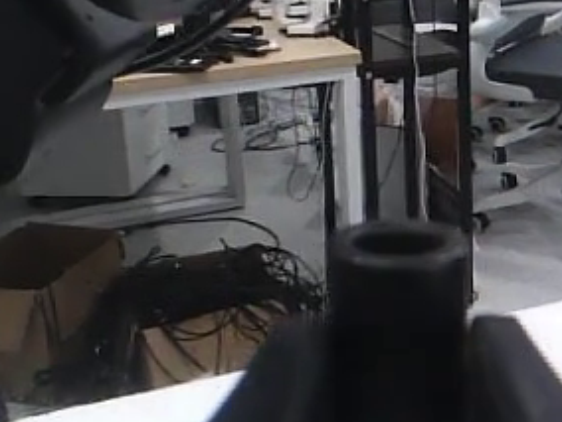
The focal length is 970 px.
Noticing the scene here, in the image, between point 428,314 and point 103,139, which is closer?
point 428,314

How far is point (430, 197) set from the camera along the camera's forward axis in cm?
264.5

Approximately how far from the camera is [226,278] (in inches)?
86.57

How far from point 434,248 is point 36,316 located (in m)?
2.048

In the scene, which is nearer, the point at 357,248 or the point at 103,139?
the point at 357,248

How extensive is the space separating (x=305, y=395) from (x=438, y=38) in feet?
7.382

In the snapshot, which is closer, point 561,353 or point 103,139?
point 561,353

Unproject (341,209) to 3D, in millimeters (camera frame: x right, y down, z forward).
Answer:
(133, -4, 2149)

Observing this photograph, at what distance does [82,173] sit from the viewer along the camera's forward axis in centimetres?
308.2

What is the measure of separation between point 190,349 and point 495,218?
47.58 inches

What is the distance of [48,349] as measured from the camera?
6.921 feet

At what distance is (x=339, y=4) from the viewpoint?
2.052 m

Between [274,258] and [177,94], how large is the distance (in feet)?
2.010

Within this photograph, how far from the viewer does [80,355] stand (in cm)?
215.1

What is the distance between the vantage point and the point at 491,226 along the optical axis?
2.809 meters

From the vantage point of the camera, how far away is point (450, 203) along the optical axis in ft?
8.599

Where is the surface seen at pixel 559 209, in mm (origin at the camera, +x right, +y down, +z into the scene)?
(842, -2, 2888)

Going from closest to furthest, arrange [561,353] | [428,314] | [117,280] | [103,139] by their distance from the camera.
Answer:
[428,314] → [561,353] → [117,280] → [103,139]

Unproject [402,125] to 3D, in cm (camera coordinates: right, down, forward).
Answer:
(31.3, -21.9, 248.4)

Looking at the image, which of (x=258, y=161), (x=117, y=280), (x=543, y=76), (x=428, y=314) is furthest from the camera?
(x=258, y=161)

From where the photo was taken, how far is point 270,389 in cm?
9.9

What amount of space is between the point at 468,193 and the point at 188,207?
0.982 m

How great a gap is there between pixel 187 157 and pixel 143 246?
666mm
